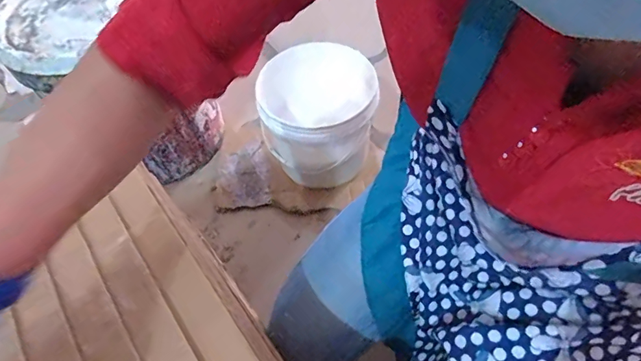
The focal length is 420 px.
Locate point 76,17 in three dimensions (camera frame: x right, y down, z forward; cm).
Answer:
(-39.1, -26.2, 67.3)

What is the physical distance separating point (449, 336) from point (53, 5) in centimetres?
77.0

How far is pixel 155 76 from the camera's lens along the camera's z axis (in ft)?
1.017

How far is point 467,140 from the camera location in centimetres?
29.2

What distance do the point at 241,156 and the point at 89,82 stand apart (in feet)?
1.856

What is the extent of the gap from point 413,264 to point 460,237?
0.067 metres

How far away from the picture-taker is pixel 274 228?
0.794 meters

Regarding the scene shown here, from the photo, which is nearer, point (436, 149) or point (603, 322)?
point (603, 322)

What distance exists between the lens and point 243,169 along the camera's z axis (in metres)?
0.858

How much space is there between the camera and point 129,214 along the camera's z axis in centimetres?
42.7

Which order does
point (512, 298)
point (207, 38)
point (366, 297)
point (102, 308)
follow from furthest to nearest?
1. point (366, 297)
2. point (512, 298)
3. point (102, 308)
4. point (207, 38)

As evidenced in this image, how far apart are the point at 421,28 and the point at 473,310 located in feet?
1.121

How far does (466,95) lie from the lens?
271mm

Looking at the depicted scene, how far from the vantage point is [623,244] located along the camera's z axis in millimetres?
246

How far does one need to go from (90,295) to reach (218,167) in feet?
1.731

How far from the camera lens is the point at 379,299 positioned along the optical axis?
0.493 metres

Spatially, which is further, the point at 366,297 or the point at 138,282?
the point at 366,297

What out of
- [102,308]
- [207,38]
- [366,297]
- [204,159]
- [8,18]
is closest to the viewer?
[207,38]

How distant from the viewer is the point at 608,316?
0.395 meters

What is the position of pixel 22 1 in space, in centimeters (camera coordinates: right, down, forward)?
(-48.5, -29.1, 68.2)

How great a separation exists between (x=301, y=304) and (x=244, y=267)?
250mm

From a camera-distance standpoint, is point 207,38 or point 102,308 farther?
point 102,308

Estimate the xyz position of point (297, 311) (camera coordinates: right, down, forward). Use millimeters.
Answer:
(-29, 164, 522)
